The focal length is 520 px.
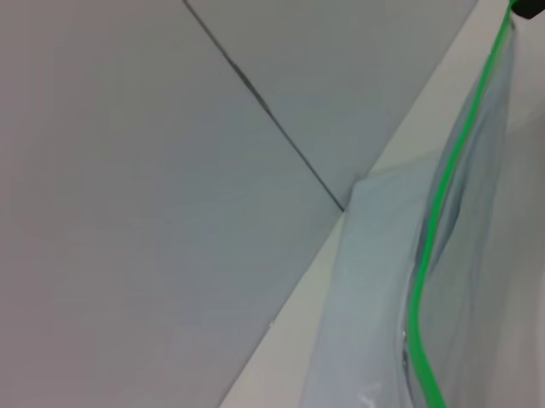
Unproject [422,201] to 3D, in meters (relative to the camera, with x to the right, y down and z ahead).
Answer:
(0.130, -0.004, 0.434)

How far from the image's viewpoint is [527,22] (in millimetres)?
534

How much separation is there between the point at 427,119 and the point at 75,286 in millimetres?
365

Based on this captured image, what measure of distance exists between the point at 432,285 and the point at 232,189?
165 millimetres

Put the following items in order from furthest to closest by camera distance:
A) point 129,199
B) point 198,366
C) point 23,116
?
1. point 198,366
2. point 129,199
3. point 23,116

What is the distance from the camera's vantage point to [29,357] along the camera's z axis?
0.33m

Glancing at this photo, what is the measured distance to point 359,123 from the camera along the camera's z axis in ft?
1.65

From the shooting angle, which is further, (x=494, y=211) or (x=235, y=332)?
(x=235, y=332)

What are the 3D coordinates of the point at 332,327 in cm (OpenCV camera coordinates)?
(5.0, 9.3, 39.7)

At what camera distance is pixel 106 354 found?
0.36 metres

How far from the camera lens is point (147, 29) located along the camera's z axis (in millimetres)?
359

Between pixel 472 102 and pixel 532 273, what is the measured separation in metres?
0.22

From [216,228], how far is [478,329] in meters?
0.20

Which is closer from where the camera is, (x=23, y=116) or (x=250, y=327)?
(x=23, y=116)

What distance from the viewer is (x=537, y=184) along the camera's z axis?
14.57 inches

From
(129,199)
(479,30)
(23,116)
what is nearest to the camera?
(23,116)

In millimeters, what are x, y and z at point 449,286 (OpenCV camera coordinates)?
(123, 55, 353)

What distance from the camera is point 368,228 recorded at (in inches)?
17.89

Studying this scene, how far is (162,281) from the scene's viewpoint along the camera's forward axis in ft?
1.24

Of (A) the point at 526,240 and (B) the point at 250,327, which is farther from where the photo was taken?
(B) the point at 250,327

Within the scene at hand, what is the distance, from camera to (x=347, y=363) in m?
0.36

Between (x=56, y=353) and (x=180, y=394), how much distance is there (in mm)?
105
